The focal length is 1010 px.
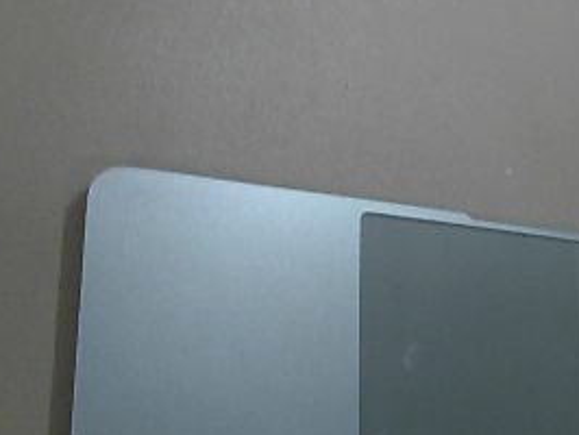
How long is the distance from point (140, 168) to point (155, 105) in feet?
0.080

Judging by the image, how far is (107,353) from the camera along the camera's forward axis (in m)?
0.287

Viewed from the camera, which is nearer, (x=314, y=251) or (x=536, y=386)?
(x=314, y=251)

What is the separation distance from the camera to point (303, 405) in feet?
1.001

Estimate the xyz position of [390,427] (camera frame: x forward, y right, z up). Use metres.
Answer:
(0.315, 0.031, -0.066)

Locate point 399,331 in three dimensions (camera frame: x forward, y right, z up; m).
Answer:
(0.324, 0.035, -0.037)

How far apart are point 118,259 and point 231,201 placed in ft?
0.126

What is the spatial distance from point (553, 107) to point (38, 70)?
189 mm

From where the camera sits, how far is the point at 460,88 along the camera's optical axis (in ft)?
1.198

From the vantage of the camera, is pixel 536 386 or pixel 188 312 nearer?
pixel 188 312

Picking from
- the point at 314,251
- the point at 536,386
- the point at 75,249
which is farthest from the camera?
the point at 536,386

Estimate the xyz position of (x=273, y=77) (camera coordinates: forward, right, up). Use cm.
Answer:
(33.4, -0.5, 4.5)

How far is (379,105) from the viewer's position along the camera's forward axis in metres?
0.349

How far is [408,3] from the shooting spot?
363mm

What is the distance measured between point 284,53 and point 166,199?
0.225 ft

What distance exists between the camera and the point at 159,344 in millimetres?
293

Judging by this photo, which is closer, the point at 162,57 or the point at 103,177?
the point at 103,177

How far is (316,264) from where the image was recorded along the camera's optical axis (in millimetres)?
318

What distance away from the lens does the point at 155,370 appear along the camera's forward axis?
0.954 feet

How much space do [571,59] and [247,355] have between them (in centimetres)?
18.4

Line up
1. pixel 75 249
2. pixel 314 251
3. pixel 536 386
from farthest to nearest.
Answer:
pixel 536 386, pixel 314 251, pixel 75 249

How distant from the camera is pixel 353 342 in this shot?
31.6 cm

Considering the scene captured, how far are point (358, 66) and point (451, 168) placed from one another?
0.049 meters
